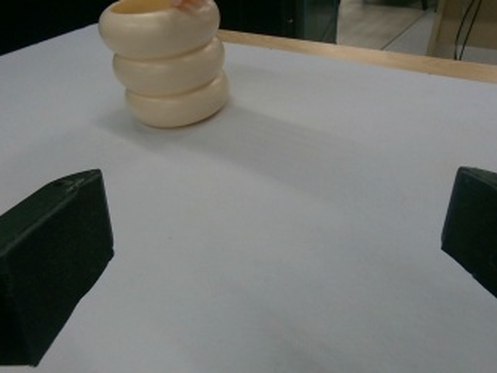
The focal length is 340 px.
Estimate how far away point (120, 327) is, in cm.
17.1
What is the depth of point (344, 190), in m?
0.231
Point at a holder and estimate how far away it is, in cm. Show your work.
Location: (165, 64)
Opposite edges: (114, 67), (224, 57)
Size in the image = sqrt((224 - 114)^2 + (67 - 57)^2) = 110 px
Real size ≈ 9.5 cm
Depth = focal length * real size / size in the image = 340 * 9.5 / 110 = 29.4 cm
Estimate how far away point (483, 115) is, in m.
0.282
